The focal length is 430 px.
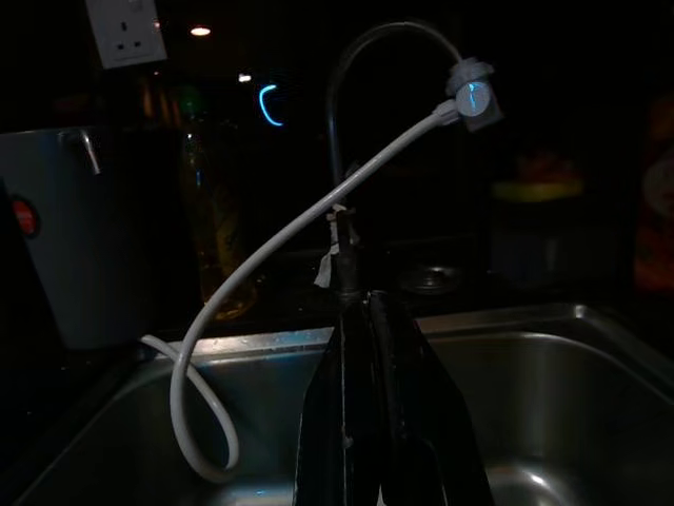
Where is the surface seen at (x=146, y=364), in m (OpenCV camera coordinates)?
(-0.214, 0.135, 0.483)

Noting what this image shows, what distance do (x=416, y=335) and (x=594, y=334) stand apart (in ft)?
1.414

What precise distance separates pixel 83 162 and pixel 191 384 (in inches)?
10.07

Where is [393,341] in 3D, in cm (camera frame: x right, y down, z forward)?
(1.1, 1.8, 8.0)

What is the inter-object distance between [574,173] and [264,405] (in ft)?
1.397

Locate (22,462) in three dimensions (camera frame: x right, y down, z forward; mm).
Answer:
(-241, 167, 329)

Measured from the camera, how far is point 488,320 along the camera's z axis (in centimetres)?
46.9

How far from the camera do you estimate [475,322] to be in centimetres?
47.0

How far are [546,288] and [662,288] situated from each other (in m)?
0.108

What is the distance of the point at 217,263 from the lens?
493 millimetres

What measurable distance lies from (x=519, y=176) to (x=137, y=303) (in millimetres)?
460

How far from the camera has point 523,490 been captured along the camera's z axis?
1.508ft

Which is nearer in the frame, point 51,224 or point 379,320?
point 379,320

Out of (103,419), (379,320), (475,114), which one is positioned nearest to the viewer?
(379,320)

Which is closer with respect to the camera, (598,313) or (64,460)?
(64,460)

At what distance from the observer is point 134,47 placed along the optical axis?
0.507m

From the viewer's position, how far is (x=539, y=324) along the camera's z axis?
1.508ft

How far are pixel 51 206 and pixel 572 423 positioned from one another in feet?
1.857

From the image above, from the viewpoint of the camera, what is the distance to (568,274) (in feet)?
1.591

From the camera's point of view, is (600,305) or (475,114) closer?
(475,114)

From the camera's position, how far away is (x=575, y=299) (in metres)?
0.468

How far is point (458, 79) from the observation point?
14.57 inches

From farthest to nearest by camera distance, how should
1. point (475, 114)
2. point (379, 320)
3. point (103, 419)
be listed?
point (103, 419) > point (475, 114) > point (379, 320)
